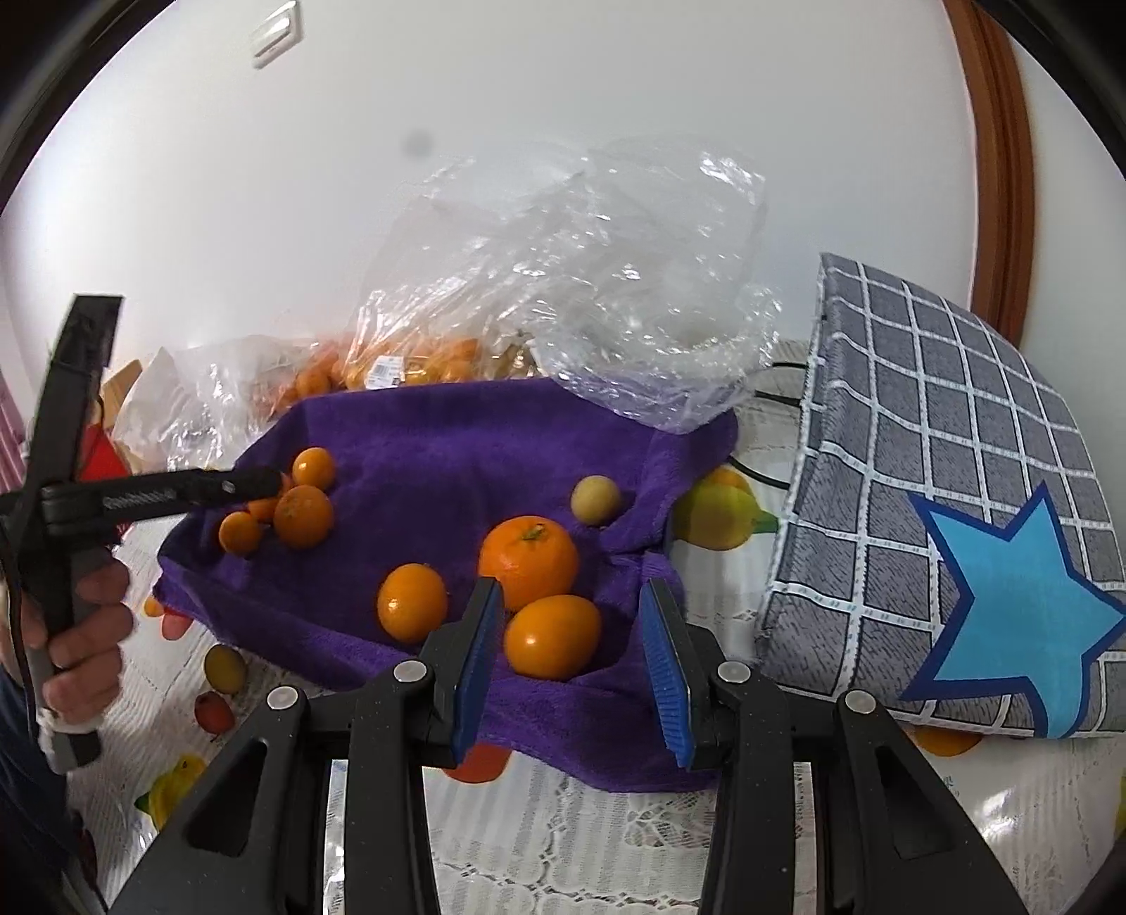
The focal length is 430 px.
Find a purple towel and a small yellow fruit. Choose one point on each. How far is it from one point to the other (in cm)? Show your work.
Purple towel: at (435, 465), depth ≈ 28.4 cm
Small yellow fruit: at (596, 500), depth ≈ 21.2 cm
Gap across the image ≈ 10.6 cm
Depth gap = 28.4 - 21.2 = 7.2 cm
Total distance = √(gap across the image² + depth gap²) = √(10.6² + 7.2²) = 12.8 cm
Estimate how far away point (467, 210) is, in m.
0.302
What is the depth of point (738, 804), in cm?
4.7
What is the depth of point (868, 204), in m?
0.291
